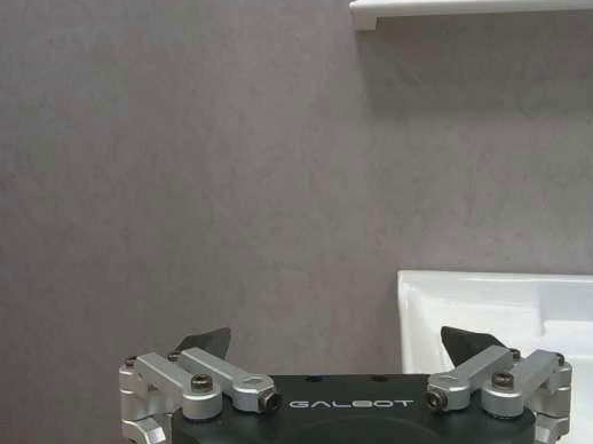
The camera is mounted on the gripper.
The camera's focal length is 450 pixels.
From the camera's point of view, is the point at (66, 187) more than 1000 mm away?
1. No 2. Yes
1. No
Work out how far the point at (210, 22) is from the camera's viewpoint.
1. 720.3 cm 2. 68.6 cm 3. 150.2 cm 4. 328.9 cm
2. 68.6 cm
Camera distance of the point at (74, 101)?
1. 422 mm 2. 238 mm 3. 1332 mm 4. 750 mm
4. 750 mm
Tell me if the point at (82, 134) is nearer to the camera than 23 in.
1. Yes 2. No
2. No
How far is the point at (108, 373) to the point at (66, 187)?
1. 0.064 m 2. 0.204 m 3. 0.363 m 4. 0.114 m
3. 0.363 m
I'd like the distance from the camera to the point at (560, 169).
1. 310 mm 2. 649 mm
2. 649 mm
